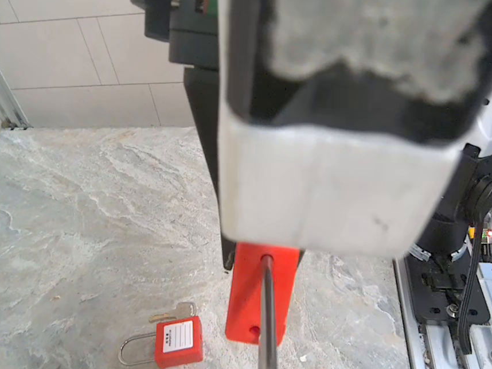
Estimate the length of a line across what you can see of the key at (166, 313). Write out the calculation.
Physical span ≈ 5.3 cm
Opposite edges: (149, 318), (195, 307)
Span in pixels = √((195 − 149)² + (318 − 307)²) = 47 px
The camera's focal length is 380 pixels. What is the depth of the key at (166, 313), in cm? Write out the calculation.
Distance = focal length × physical span ÷ span in pixels = 380 × 5.3 ÷ 47 = 42.9 cm
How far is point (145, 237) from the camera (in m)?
0.53
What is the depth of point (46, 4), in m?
0.67
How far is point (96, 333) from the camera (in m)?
0.43
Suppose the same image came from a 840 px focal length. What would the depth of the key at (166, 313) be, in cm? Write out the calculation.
Distance = focal length × physical span ÷ span in pixels = 840 × 5.3 ÷ 47 = 94.7 cm
